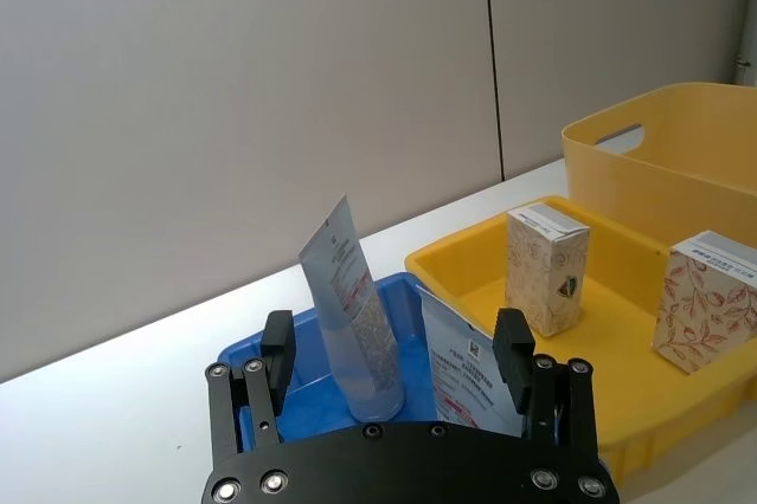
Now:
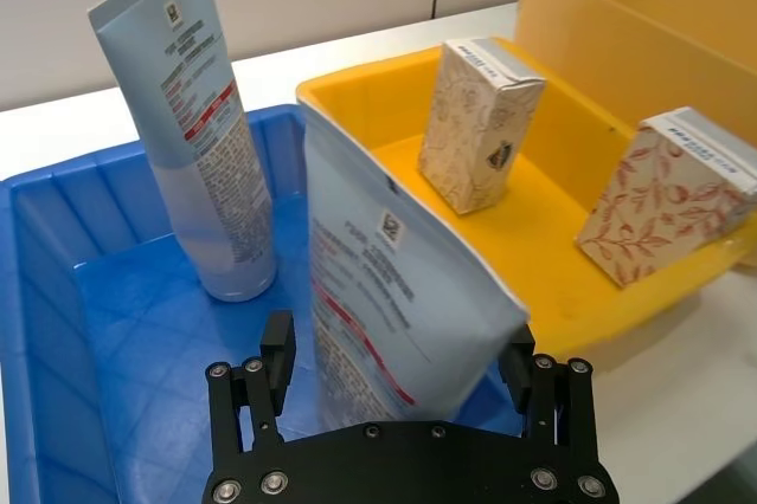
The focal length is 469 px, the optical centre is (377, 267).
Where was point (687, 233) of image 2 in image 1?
[736, 329]
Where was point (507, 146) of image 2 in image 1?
[572, 279]
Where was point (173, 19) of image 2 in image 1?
[334, 243]
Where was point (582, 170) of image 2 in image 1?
[646, 287]
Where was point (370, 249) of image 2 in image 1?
[465, 363]
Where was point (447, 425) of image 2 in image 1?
on the gripper
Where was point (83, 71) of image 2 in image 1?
[254, 267]
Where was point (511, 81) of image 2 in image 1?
[561, 233]
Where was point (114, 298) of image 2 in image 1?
[289, 427]
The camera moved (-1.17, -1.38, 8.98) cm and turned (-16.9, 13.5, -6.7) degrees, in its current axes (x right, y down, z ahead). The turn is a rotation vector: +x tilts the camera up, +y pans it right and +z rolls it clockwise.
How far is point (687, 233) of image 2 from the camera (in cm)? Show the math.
Same point in image 1: (736, 329)
Lens distortion: small
Without the rotation = (736, 329) rotated by (16.9, -13.5, 6.7) degrees = (583, 221)
Shift in x = 583 - 687 = -104 px
Pixels from centre = 583 - 377 = 206 px
Depth = (focal length · move right - pixels from centre · move ahead) / shift = (469 · (-1.17) - 206 · 8.98) / (-104) = (-548.73 - 1849.88) / (-104) = -2398.61 / (-104) = 23.1 cm
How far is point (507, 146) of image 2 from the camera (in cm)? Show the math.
Same point in image 1: (572, 279)
Lens distortion: small
Without the rotation = (572, 279) rotated by (16.9, -13.5, 6.7) degrees = (461, 157)
Shift in x = 461 - 507 = -46 px
Pixels from centre = 461 - 377 = 84 px
Depth = (focal length · move right - pixels from centre · move ahead) / shift = (469 · (-1.17) - 84 · 8.98) / (-46) = (-548.73 - 754.32) / (-46) = -1303.05 / (-46) = 28.3 cm
